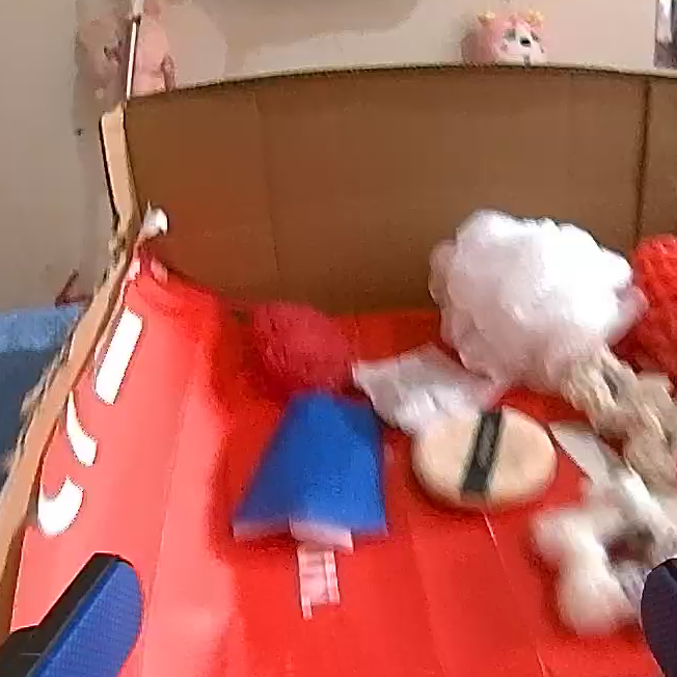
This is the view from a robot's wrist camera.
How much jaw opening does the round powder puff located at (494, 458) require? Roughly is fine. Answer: roughly 0.05 metres
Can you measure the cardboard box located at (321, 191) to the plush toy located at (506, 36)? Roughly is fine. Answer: roughly 0.96 metres
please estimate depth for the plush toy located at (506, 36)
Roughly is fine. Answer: roughly 1.06 metres
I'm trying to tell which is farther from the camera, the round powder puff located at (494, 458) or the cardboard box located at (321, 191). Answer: the cardboard box
